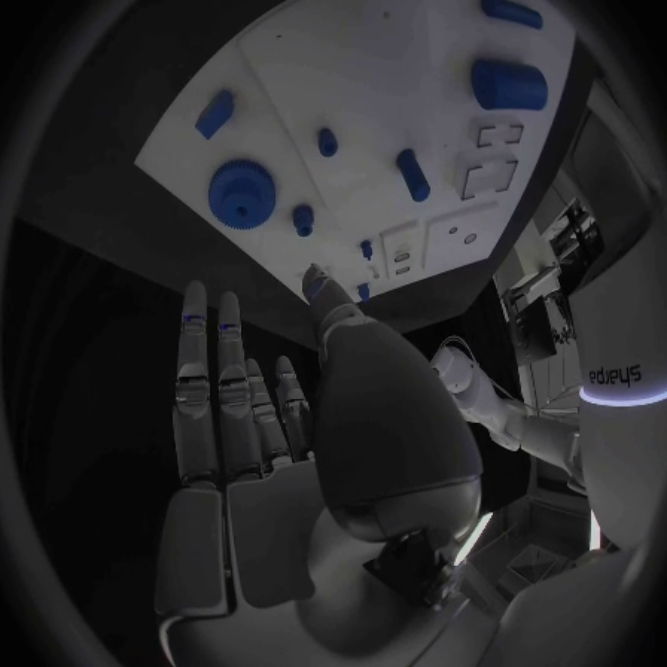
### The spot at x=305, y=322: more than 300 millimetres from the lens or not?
yes

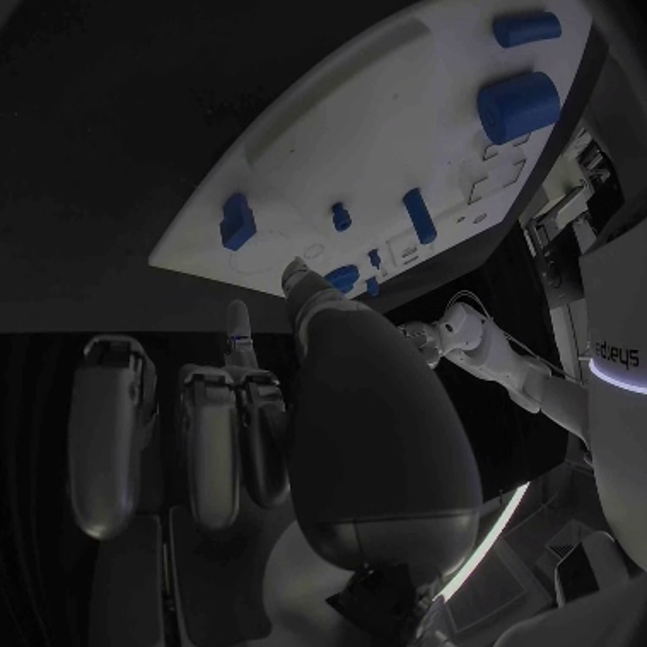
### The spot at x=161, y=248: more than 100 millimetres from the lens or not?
yes

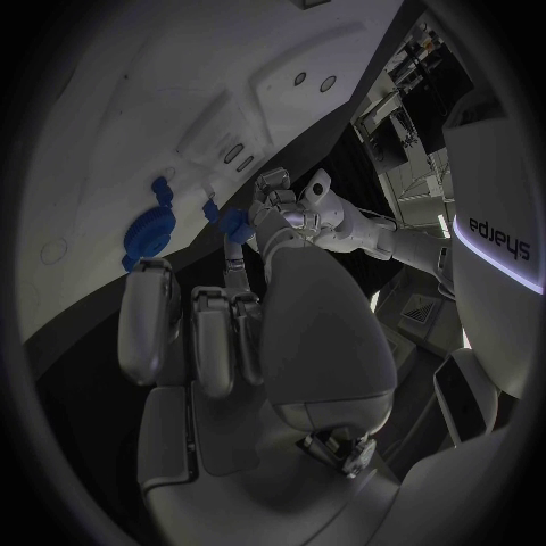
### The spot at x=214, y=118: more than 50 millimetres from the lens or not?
yes

